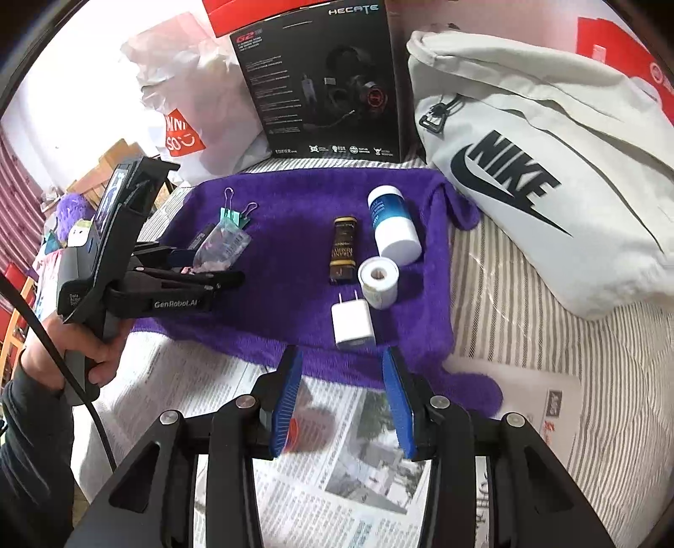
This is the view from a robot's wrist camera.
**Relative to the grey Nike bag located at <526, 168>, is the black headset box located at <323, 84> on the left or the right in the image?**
left

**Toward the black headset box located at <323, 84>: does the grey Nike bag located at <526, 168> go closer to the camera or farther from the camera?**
farther

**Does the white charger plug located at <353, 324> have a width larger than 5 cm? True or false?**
false

